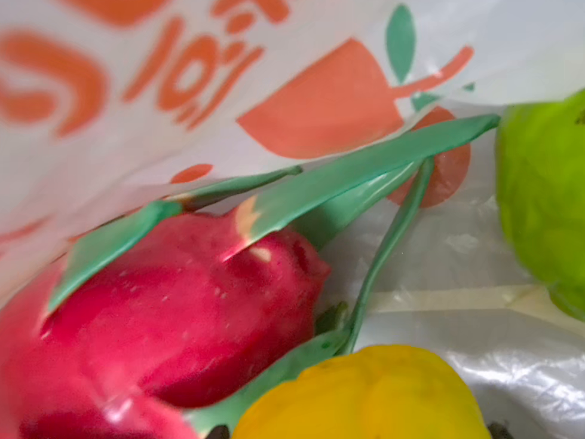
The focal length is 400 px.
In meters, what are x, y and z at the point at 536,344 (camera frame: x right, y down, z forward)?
(0.095, 0.046, 0.143)

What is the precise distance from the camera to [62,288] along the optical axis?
5.04 inches

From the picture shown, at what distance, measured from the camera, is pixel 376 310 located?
17.6 centimetres

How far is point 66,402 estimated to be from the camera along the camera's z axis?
0.409 feet

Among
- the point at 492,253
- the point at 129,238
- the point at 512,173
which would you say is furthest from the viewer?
the point at 492,253

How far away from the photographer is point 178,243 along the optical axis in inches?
5.43

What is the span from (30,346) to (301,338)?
80mm

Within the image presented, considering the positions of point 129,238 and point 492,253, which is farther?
point 492,253

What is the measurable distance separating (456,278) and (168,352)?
0.110 m

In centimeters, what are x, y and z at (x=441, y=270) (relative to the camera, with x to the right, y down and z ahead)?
(6.4, 2.0, 16.2)

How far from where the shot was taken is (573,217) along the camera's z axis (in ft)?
0.291

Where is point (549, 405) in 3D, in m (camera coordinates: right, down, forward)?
(0.098, 0.066, 0.140)

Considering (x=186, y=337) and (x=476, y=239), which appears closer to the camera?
(x=186, y=337)

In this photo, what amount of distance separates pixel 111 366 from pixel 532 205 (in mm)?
124

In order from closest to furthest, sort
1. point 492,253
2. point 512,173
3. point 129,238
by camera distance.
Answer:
point 512,173 → point 129,238 → point 492,253

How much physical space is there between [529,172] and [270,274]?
87 mm

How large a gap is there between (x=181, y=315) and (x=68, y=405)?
0.119 feet

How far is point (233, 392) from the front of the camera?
12.9cm

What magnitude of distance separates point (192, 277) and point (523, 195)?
101mm

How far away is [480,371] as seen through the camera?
153mm

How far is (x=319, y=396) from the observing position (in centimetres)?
7.9

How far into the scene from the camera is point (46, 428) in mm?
126
